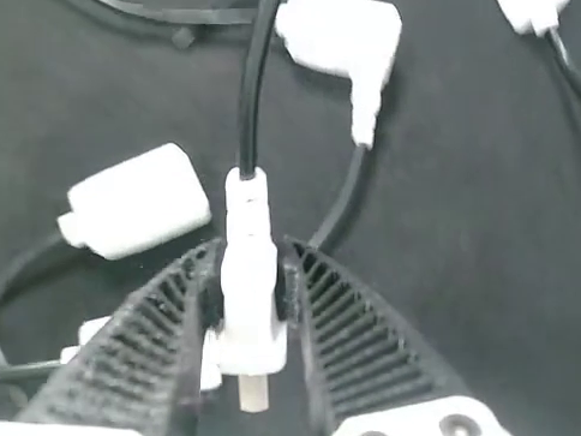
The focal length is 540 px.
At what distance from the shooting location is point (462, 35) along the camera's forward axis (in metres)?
0.269

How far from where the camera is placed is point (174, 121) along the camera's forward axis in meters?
0.250

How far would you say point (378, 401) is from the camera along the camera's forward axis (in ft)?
0.282

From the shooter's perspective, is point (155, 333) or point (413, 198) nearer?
point (155, 333)

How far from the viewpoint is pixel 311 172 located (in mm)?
245

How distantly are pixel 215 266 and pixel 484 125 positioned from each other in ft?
0.589

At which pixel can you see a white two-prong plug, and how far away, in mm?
[250, 287], 123 mm

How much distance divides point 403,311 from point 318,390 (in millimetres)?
146

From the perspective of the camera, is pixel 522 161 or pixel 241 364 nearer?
pixel 241 364

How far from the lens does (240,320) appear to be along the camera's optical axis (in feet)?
0.408

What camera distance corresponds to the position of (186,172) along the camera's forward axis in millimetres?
228

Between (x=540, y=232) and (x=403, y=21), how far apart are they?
0.399ft

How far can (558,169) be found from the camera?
25.0cm

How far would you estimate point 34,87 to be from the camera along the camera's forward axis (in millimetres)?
253

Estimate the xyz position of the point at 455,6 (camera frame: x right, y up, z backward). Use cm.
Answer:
(8.5, 10.8, -27.4)

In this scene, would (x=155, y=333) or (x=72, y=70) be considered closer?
(x=155, y=333)

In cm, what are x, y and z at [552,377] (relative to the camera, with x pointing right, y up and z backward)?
(10.5, -6.4, -22.4)

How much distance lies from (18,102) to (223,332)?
0.601ft
